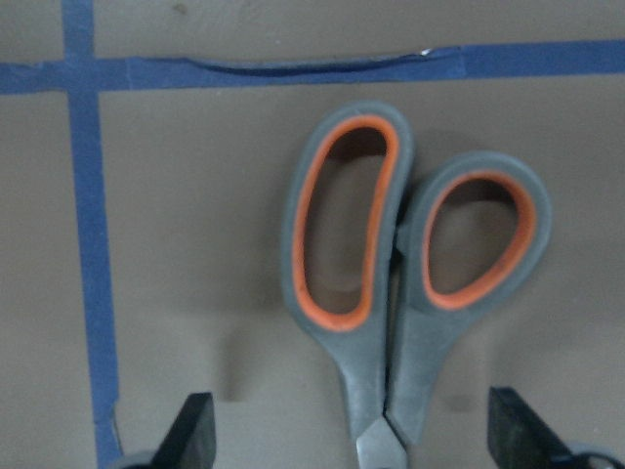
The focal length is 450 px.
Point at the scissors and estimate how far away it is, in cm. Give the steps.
Position in the image: (387, 391)
Edge pixels: (284, 215), (465, 330)
Size in the image = √((465 - 284)² + (330 - 215)²) = 214 px
Real size ≈ 6.6 cm
Depth = focal length × real size / size in the image = 450 × 6.6 / 214 = 13.9 cm
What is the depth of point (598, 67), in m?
0.135
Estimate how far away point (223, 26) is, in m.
0.139
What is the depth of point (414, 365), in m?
0.141
